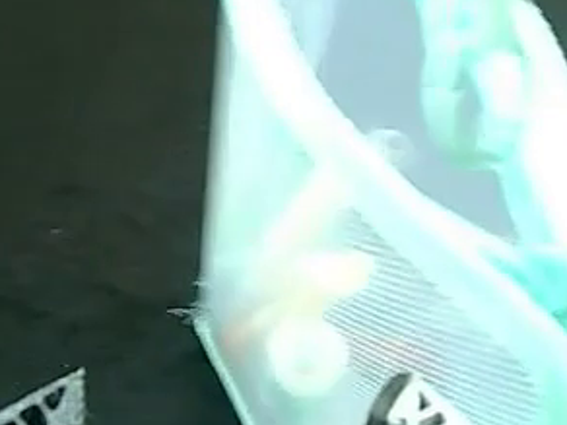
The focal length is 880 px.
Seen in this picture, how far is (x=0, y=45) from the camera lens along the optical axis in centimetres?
37.4

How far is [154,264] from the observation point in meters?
0.344

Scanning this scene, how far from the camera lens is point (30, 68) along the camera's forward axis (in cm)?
37.2

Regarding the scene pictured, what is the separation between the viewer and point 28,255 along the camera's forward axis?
0.335 meters

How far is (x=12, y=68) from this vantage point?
1.214 ft

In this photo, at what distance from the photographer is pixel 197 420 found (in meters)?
0.323

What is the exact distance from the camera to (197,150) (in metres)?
0.370

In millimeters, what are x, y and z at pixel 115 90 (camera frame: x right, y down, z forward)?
(-71, -52, 374)

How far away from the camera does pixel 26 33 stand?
379mm

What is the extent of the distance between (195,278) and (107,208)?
45 mm

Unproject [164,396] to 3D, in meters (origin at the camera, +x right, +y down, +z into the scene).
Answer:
(-0.044, 0.069, 0.323)

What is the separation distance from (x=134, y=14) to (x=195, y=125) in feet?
0.200
